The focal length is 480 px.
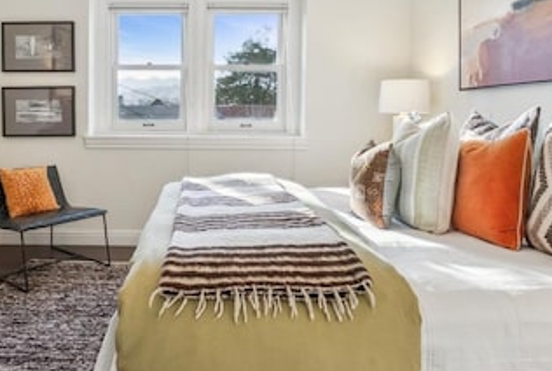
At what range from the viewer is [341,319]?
126 centimetres

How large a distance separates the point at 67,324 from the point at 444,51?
293cm

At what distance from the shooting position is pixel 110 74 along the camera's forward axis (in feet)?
13.0

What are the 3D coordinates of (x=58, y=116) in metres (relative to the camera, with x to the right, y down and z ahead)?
(-1.80, -0.57, 3.71)

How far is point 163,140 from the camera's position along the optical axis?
12.7 ft

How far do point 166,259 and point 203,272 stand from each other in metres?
0.13

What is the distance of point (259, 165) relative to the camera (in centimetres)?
401

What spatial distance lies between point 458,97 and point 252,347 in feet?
8.51

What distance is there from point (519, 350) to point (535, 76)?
5.24 feet

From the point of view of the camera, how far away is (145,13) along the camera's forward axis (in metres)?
3.94

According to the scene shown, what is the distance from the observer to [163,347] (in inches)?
45.9

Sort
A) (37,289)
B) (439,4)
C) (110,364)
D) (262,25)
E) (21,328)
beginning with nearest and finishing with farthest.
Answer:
(110,364) → (21,328) → (37,289) → (439,4) → (262,25)

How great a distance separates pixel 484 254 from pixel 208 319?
0.97 metres

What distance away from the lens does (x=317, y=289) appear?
4.24 ft

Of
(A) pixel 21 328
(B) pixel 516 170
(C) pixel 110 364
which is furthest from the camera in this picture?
(A) pixel 21 328

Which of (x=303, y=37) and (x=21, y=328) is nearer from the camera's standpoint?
(x=21, y=328)

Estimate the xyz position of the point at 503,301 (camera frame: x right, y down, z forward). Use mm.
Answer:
(555, 278, 1373)

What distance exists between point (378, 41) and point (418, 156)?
7.35ft

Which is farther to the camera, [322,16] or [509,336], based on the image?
[322,16]

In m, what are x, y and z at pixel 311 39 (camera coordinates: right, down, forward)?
(0.28, -1.20, 3.91)

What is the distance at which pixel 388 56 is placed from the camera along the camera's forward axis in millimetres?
3997

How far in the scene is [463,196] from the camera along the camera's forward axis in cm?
195

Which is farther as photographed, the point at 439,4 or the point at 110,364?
the point at 439,4
